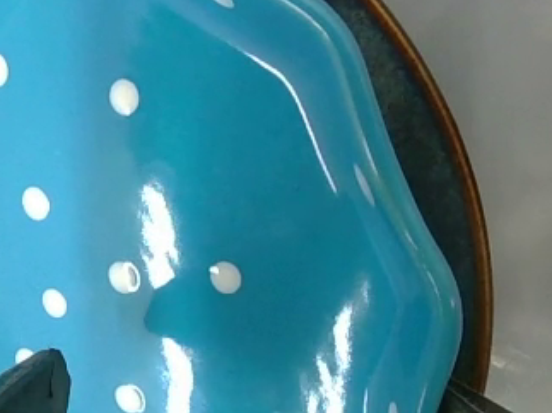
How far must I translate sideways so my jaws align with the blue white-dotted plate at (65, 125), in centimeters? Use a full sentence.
Measured left/right from the fingertips, the blue white-dotted plate at (65, 125) sits 3.9 centimeters left.
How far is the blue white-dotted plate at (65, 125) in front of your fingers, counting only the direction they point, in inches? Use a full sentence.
The blue white-dotted plate at (65, 125) lies ahead of the gripper tips, along the gripper axis, by 2.1 inches.
